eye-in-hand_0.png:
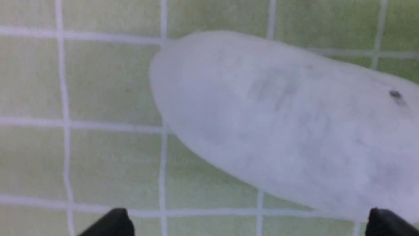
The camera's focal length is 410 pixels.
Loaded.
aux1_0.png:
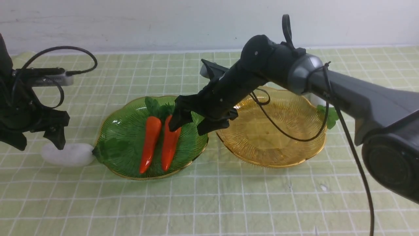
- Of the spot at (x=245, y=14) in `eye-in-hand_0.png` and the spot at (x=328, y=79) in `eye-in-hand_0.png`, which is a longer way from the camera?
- The spot at (x=245, y=14) in `eye-in-hand_0.png`.
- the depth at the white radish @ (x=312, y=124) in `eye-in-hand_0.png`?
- 136 millimeters.
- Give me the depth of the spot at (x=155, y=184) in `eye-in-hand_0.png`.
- 207 millimeters.
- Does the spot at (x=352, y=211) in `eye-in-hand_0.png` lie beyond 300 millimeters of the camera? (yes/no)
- No.
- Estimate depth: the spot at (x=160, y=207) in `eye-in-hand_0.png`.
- 209 millimeters.
